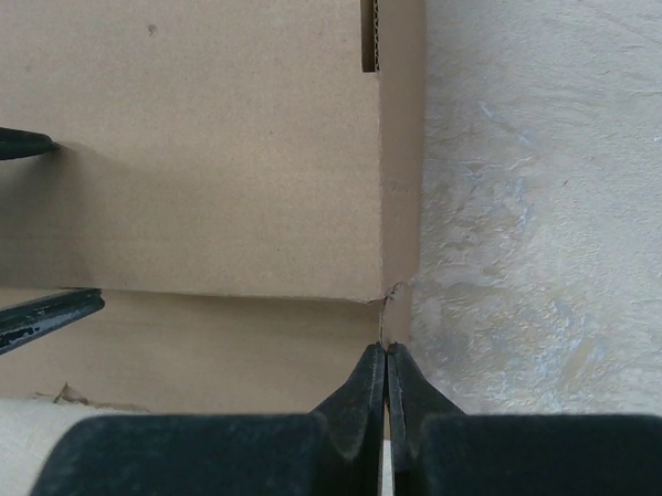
Between point column 355, row 114 and point column 142, row 213, what's the distance?
(1) 4.1 cm
(2) 7.1 cm
=> 2
Could you figure out which of point column 355, row 114 and point column 616, row 135 is farther away?
(1) point column 355, row 114
(2) point column 616, row 135
=> 2
Which is closer: point column 31, row 377, point column 115, row 168?
(1) point column 115, row 168
(2) point column 31, row 377
=> 1
What's the camera's distance to point column 142, row 213?
(1) 29.9 cm
(2) 116.0 cm
(3) 15.2 cm
(4) 58.9 cm
=> 3
Point column 188, row 170 or point column 245, row 492, which one's closer?
(1) point column 188, row 170
(2) point column 245, row 492
=> 2
